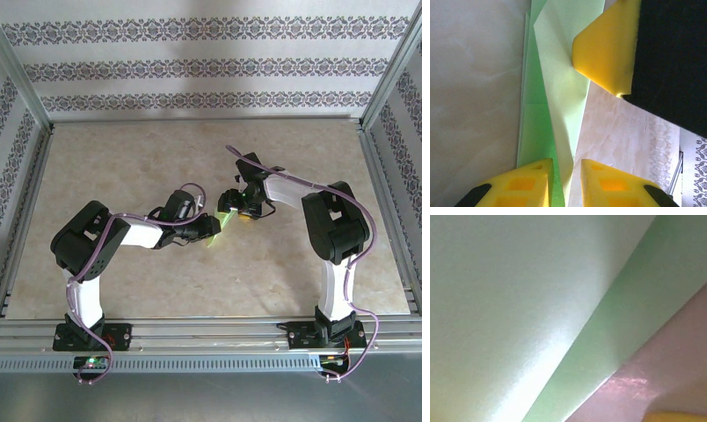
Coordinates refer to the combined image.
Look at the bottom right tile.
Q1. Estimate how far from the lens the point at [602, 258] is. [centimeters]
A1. 7.5 cm

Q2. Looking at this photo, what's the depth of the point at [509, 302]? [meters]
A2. 0.082 m

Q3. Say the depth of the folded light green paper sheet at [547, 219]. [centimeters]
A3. 7.4 cm

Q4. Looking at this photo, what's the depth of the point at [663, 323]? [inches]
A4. 3.2 in

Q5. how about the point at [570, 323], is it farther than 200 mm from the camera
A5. No

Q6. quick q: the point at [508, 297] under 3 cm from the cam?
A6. No

